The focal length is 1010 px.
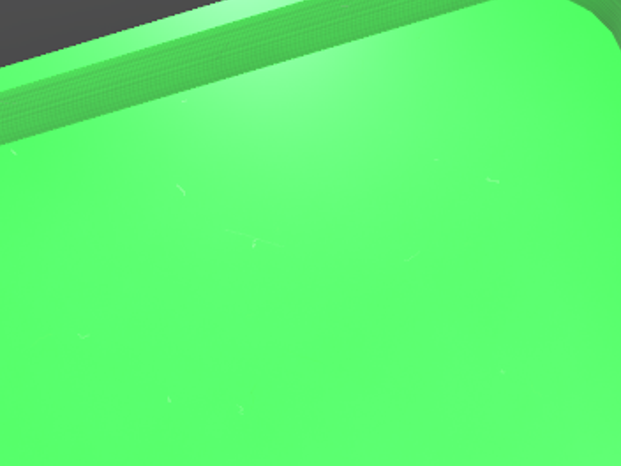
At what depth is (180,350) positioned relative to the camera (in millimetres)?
305

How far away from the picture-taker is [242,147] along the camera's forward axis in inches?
12.33

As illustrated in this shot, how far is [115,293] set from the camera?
0.311 meters

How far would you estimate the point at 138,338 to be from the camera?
1.011 ft

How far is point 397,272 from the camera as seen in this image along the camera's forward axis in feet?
0.982

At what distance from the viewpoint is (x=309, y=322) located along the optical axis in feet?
0.987

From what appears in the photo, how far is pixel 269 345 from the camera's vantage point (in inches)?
11.87

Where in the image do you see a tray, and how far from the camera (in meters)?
[288, 408], 0.297 meters
